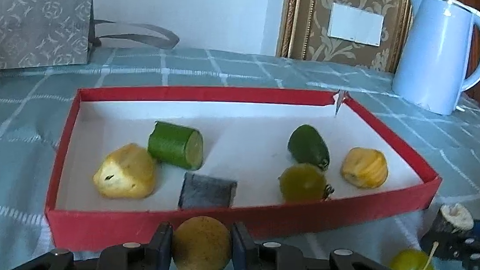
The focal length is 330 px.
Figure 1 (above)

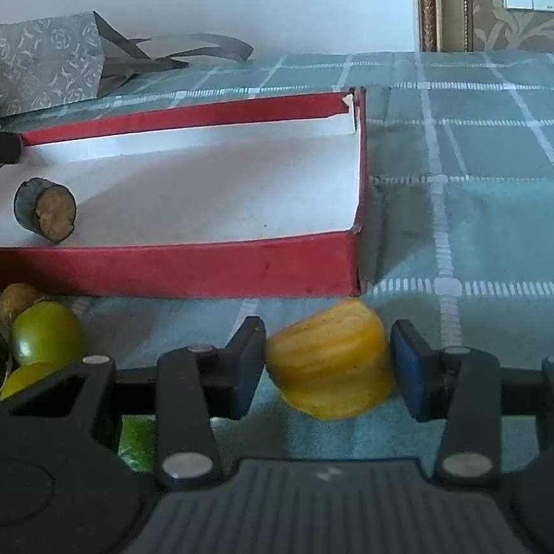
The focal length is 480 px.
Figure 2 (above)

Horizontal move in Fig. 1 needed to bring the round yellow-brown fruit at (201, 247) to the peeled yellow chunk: left.
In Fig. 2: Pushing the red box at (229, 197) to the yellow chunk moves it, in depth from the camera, closer
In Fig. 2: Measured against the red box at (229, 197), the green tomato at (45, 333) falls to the left in the image.
